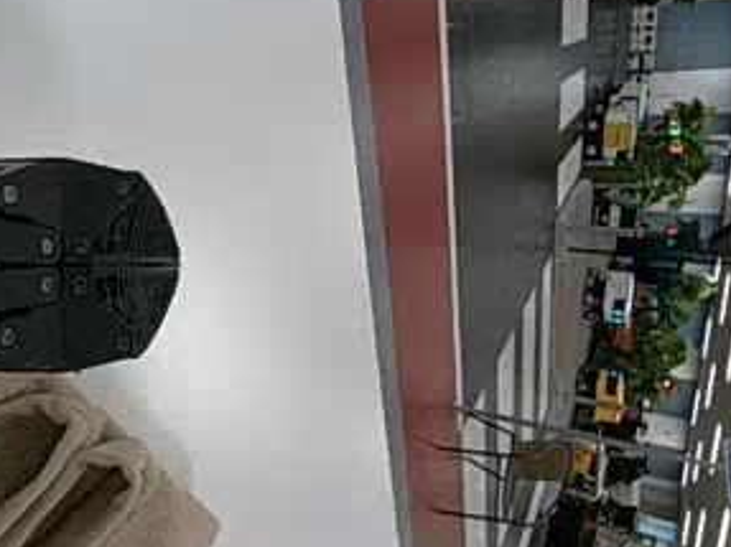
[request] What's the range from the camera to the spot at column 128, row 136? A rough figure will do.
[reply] Approximately 0.31 meters
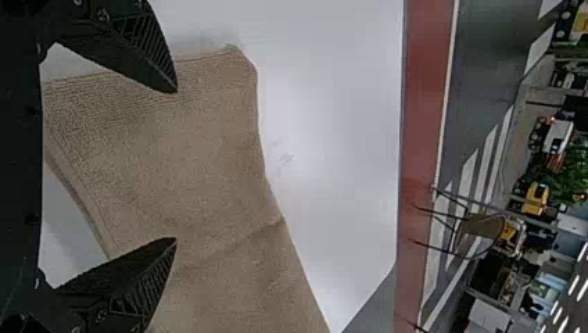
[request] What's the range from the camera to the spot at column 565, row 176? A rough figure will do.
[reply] Approximately 7.93 meters
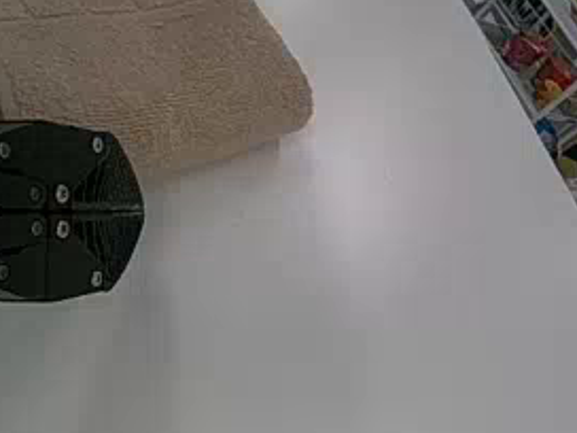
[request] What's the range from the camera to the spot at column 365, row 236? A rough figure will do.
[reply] Approximately 0.29 meters
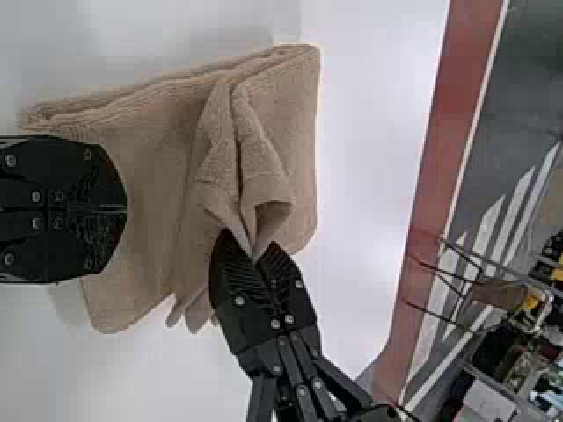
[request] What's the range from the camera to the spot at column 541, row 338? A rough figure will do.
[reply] Approximately 8.30 meters
